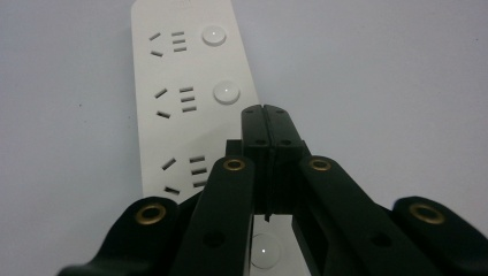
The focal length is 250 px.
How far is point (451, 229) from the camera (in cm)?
5.6
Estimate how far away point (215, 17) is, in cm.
16.4
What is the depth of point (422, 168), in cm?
16.4
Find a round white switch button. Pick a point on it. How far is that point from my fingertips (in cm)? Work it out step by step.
Where the fingertips would meet: pixel (266, 142), depth ~ 11.2 cm
Round white switch button: pixel (214, 37), depth ~ 15.6 cm
Forward = object depth - fingertip depth = 15.6 - 11.2 = 4.4 cm
Right of the fingertips ~ -2.8 cm
Down from the fingertips ~ -6.5 cm
Distance = sqrt(forward**2 + right**2 + down**2) = sqrt(4.4**2 + (-2.8)**2 + (-6.5)**2) = 8.3 cm
